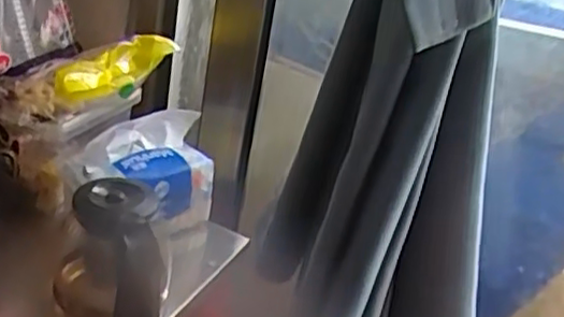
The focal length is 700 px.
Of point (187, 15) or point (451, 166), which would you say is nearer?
point (451, 166)

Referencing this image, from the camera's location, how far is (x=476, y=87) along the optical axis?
22.21 inches

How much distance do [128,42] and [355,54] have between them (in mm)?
267

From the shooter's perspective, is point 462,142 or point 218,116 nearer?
point 462,142

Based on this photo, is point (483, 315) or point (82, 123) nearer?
point (82, 123)

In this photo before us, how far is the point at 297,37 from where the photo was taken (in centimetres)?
101.5

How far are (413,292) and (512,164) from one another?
0.198 meters

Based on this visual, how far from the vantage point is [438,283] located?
0.669 meters

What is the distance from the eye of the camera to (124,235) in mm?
600

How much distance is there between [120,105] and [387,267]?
0.342m

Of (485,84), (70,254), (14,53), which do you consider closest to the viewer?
(485,84)

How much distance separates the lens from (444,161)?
612mm

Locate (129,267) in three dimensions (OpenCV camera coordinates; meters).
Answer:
(-0.132, 0.094, 0.605)

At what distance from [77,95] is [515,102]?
0.569 m

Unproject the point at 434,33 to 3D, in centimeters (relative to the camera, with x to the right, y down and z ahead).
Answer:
(10.6, -8.8, 50.3)

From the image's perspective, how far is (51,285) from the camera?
0.662 m

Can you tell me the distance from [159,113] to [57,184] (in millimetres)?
146

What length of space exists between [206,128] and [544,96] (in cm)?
42.3

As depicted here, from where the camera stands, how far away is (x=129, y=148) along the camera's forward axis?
748mm

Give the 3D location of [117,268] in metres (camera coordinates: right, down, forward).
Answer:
(-0.143, 0.096, 0.608)

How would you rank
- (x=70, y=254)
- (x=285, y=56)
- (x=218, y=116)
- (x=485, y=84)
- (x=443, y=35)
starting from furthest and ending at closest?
(x=285, y=56)
(x=218, y=116)
(x=70, y=254)
(x=485, y=84)
(x=443, y=35)

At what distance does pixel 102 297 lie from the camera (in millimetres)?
625

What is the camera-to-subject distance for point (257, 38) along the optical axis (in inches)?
34.95
